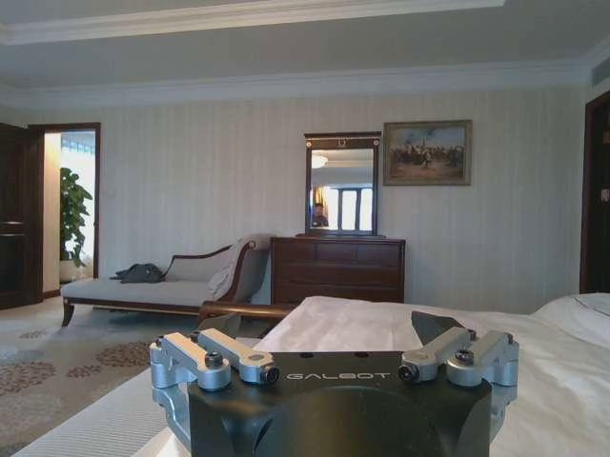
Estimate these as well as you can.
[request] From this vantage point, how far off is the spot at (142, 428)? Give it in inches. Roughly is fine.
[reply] Roughly 37 inches
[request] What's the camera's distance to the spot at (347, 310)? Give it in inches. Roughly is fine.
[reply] Roughly 58 inches
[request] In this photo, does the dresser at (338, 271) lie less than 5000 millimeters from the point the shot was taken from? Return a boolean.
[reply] True
